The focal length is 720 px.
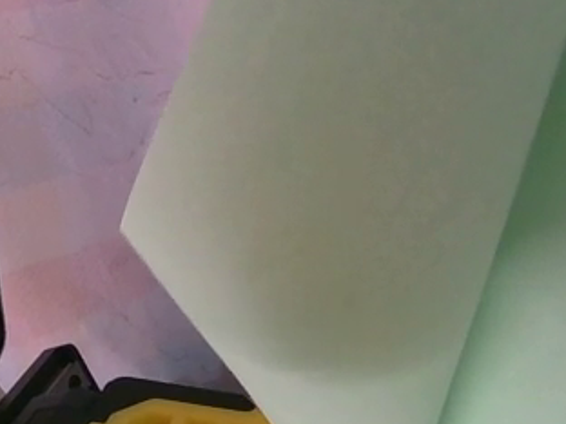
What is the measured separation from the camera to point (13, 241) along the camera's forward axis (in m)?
0.336

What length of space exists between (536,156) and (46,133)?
194 millimetres

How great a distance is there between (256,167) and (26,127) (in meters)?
0.189

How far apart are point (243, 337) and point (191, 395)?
0.211 ft

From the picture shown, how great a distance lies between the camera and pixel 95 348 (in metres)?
0.286

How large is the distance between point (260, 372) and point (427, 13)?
0.210 feet

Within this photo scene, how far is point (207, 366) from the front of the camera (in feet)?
0.687

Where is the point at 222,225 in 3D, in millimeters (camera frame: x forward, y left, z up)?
(116, 10, -2)

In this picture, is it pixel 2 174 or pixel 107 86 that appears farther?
pixel 2 174

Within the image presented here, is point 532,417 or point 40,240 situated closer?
point 532,417

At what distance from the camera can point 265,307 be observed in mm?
118

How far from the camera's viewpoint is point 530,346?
117mm

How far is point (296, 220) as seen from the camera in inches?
4.45

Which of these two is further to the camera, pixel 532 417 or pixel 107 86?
pixel 107 86

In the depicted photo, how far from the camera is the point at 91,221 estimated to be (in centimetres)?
24.7

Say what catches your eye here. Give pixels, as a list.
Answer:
- paper (454,89)

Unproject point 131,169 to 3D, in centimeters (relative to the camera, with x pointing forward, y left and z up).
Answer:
(20.9, 4.5, 1.3)

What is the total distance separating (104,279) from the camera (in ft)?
0.835
